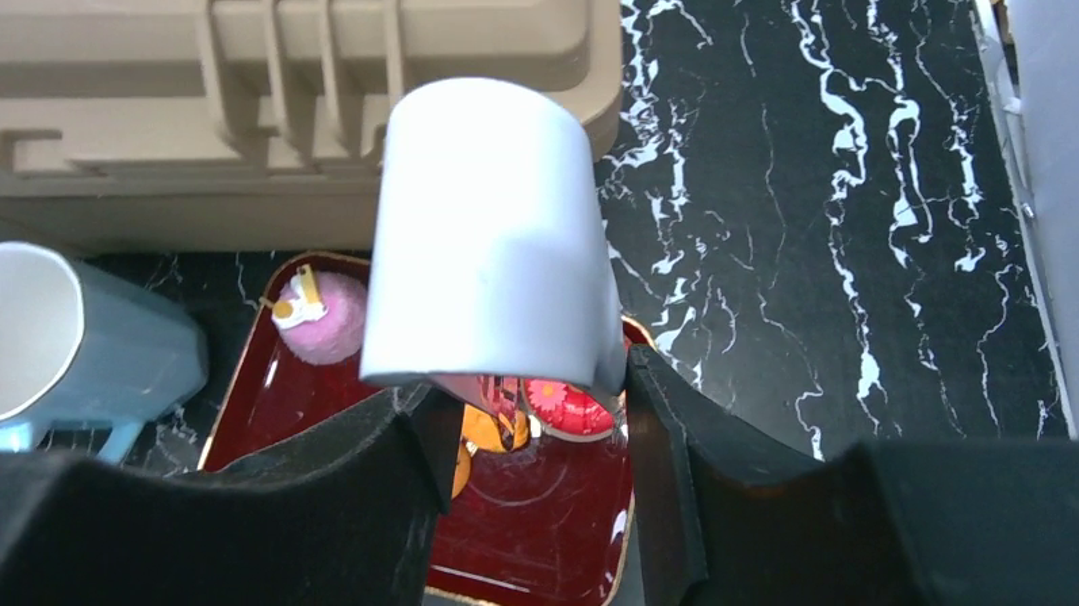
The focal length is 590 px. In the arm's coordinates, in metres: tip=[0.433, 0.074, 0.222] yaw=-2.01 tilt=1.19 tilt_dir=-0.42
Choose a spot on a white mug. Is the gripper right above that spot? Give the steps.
White mug: at (492, 300)
Spot straight below the gripper: (544, 356)
Error right in the image ≈ -0.003 m
Error up in the image ≈ -0.003 m
Image right, in the arm's axes = (cos(yaw), sin(yaw)) = (cos(-2.01), sin(-2.01)) = (-0.425, -0.905)
Image up, in the arm's axes = (-sin(yaw), cos(yaw)) = (0.905, -0.425)
Move = error right · image right + error up · image up = -0.003 · (-0.425, -0.905) + (-0.003) · (0.905, -0.425) = (-0.001, 0.004) m
New position = tip + move = (0.433, 0.074) + (-0.001, 0.004) = (0.432, 0.078) m
Length of the move = √((-0.001)² + 0.004²) = 0.004 m
Lined up (within 0.02 m)? 0.004 < 0.02, so yes
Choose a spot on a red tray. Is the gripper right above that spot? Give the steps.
Red tray: at (532, 534)
Spot straight below the gripper: (544, 356)
Error right in the image ≈ -0.025 m
Error up in the image ≈ -0.058 m
Image right, in the arm's axes = (cos(yaw), sin(yaw)) = (cos(-2.01), sin(-2.01)) = (-0.425, -0.905)
Image up, in the arm's axes = (-sin(yaw), cos(yaw)) = (0.905, -0.425)
Move = error right · image right + error up · image up = -0.025 · (-0.425, -0.905) + (-0.058) · (0.905, -0.425) = (-0.042, 0.047) m
New position = tip + move = (0.433, 0.074) + (-0.042, 0.047) = (0.391, 0.121) m
Length of the move = √((-0.042)² + 0.047²) = 0.063 m
Lined up (within 0.02 m)? 0.063 ≥ 0.02, so no
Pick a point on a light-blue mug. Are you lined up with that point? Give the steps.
Light-blue mug: at (102, 345)
Spot straight below the gripper: (544, 356)
Error right in the image ≈ -0.210 m
Error up in the image ≈ 0.029 m
Image right, in the arm's axes = (cos(yaw), sin(yaw)) = (cos(-2.01), sin(-2.01)) = (-0.425, -0.905)
Image up, in the arm's axes = (-sin(yaw), cos(yaw)) = (0.905, -0.425)
Move = error right · image right + error up · image up = -0.210 · (-0.425, -0.905) + 0.029 · (0.905, -0.425) = (0.115, 0.178) m
New position = tip + move = (0.433, 0.074) + (0.115, 0.178) = (0.548, 0.252) m
Length of the move = √(0.115² + 0.178²) = 0.212 m
Lined up (within 0.02 m)? 0.212 ≥ 0.02, so no
